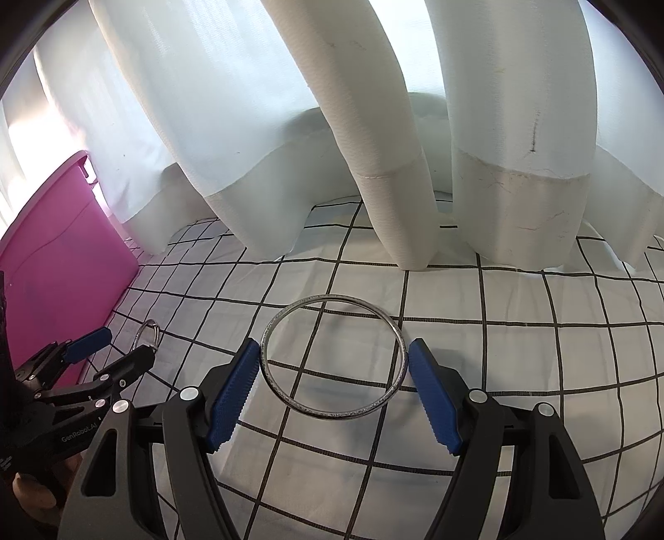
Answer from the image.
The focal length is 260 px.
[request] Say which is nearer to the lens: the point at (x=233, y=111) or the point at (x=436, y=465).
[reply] the point at (x=436, y=465)
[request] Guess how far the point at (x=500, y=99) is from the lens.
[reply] ~69 mm
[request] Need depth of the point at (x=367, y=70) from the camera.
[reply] ~79 mm
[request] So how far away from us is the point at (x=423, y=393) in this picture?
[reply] ~91 mm
